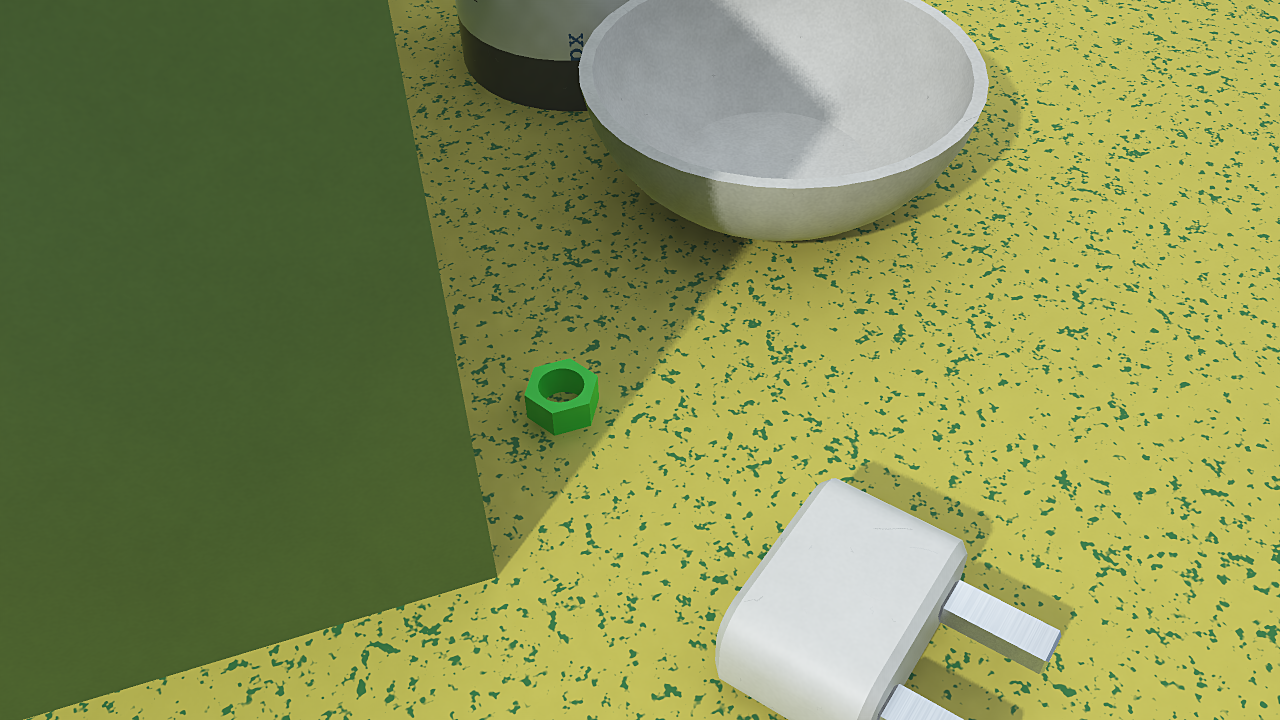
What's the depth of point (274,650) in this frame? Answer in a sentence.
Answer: It's about 19.2 cm away.
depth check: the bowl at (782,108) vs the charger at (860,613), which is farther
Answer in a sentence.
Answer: The bowl, it's more distant.
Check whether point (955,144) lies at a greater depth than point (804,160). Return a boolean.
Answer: False
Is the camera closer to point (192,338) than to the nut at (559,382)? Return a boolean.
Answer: True
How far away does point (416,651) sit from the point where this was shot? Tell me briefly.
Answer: Roughly 19.1 cm from the viewpoint.
